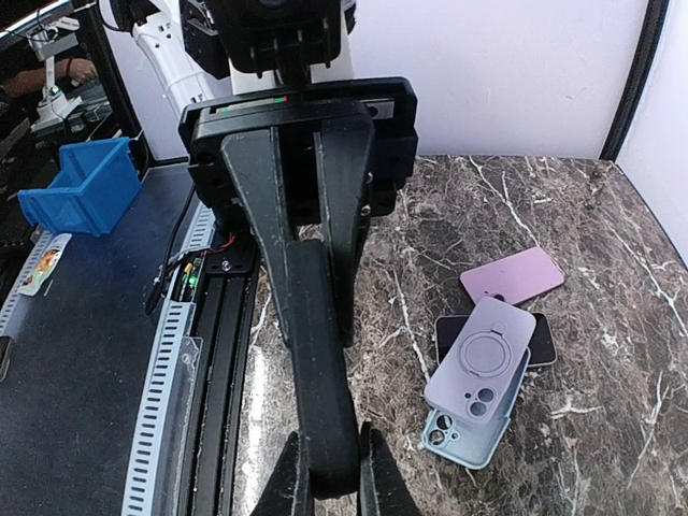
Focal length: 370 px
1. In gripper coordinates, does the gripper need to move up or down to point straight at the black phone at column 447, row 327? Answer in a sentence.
The gripper should go down.
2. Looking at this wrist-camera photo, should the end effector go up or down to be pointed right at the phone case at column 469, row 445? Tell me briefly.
Down.
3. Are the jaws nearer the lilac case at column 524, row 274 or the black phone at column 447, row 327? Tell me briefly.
Nearer: the black phone
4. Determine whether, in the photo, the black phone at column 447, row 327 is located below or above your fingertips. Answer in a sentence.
The black phone at column 447, row 327 appears above the fingertips in the photo.
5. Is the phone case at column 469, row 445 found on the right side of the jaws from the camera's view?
Yes.
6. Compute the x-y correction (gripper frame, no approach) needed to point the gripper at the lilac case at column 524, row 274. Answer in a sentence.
Shift 25.2cm right and 12.5cm down.
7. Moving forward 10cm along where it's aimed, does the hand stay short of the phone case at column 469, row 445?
Yes.
